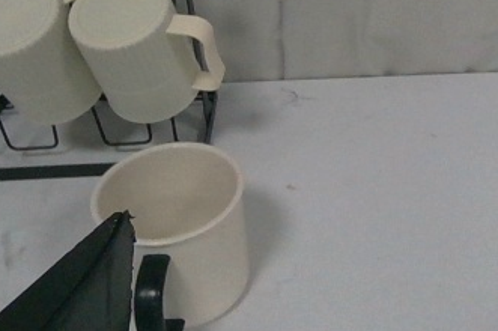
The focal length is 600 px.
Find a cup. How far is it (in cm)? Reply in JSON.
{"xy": [179, 190], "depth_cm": 43.5}
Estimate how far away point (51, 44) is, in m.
0.432
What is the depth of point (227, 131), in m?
0.578
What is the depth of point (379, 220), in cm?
47.0
